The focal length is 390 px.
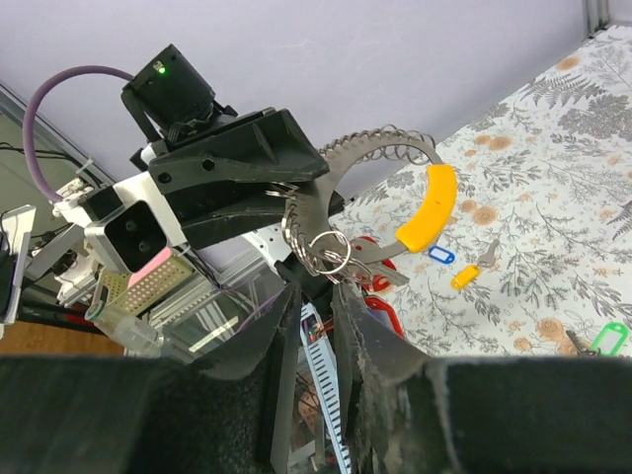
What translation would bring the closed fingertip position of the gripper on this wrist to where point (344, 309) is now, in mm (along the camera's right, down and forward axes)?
(8, 1, -36)

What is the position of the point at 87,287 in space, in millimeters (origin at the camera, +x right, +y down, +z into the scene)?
(-782, 156, 1291)

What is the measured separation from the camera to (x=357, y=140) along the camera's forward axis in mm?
260

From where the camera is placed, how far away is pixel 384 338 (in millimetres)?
91

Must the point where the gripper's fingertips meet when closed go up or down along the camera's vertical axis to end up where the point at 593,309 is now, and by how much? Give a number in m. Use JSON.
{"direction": "down", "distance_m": 0.064}

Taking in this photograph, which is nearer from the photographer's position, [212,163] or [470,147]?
[212,163]

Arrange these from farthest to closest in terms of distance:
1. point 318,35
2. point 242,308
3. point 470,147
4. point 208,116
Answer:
point 242,308 → point 470,147 → point 318,35 → point 208,116

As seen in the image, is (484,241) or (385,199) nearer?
(484,241)

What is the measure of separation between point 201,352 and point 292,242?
700 millimetres

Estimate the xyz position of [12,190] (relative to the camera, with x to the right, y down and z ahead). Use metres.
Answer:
(-1.558, -0.261, 1.938)

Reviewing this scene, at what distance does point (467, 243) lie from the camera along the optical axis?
0.618m

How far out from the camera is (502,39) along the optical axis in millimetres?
801

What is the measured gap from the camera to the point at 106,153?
0.719 meters

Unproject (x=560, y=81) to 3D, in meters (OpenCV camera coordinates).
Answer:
(0.470, -0.312, 0.745)

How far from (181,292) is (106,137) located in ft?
1.397

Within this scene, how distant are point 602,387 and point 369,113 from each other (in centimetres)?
83.8

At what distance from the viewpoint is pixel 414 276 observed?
2.074 feet

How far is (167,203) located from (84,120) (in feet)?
1.774

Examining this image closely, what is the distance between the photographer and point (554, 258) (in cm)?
52.7

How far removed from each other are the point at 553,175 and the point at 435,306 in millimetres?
289

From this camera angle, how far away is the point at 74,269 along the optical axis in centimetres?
131.2

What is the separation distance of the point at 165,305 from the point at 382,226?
0.598 meters

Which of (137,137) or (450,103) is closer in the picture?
(137,137)

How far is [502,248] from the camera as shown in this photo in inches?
22.75

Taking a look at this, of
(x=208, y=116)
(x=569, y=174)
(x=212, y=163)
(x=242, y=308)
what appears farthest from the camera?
(x=242, y=308)

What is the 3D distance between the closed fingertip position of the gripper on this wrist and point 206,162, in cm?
13.5

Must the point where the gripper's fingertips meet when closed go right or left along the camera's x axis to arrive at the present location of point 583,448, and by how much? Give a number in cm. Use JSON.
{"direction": "right", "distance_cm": 2.1}
